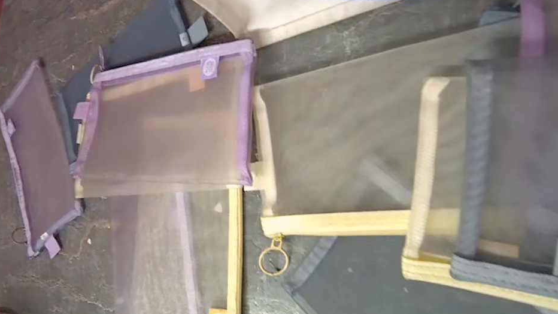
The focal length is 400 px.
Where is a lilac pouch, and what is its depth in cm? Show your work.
Position in the image: (30, 131)
Opposite edges: (21, 78), (59, 251)
Apparent size = sqrt((59 - 21)^2 + (251 - 78)^2) = 177 px
Real size: about 24.4 cm
Depth = focal length * real size / apparent size = 400 * 24.4 / 177 = 55.1 cm
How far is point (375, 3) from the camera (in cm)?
30.6
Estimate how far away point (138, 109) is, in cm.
42.1
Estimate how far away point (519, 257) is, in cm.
23.0
